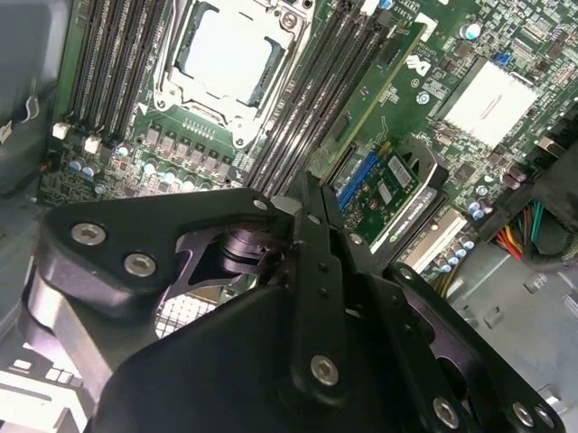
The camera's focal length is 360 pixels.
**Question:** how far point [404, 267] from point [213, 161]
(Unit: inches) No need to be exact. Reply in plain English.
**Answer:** The distance from point [404, 267] to point [213, 161] is 6 in.

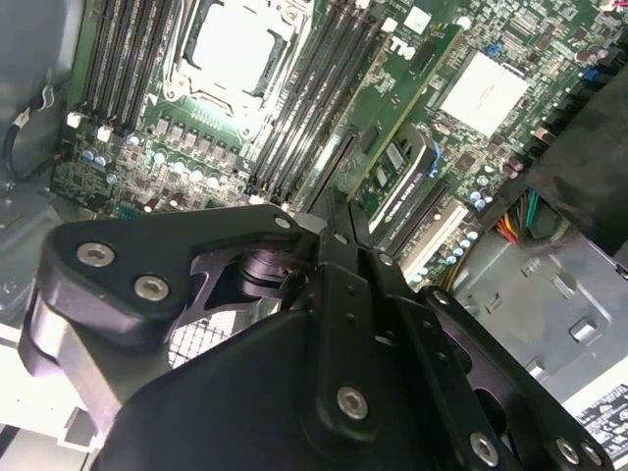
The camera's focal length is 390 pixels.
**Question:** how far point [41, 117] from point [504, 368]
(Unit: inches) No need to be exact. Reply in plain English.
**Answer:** The distance from point [41, 117] to point [504, 368] is 11 in.

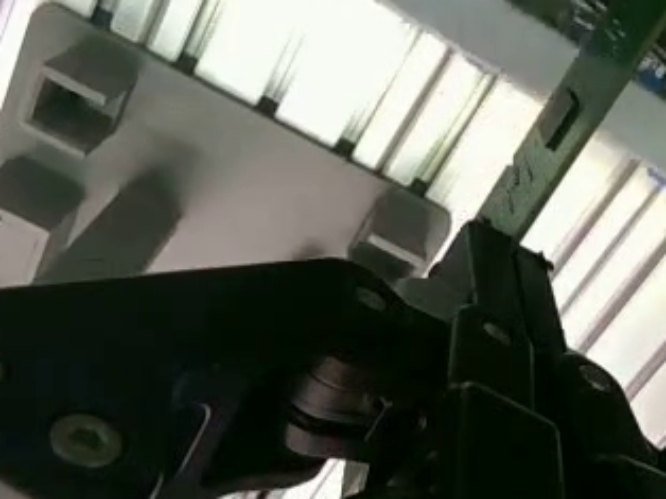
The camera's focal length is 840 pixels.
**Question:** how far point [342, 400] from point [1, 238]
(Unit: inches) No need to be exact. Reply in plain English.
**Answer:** The distance from point [342, 400] to point [1, 238] is 14 in.

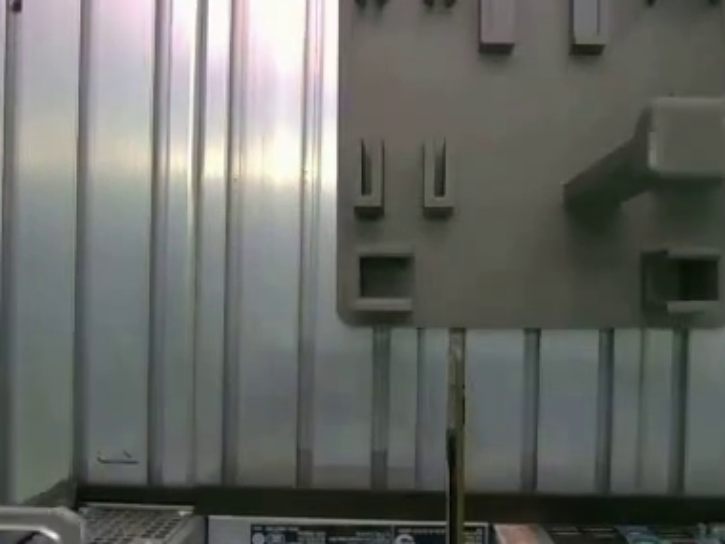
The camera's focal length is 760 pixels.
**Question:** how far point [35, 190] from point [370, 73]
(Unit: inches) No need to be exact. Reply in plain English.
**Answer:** The distance from point [35, 190] to point [370, 73] is 7 in.

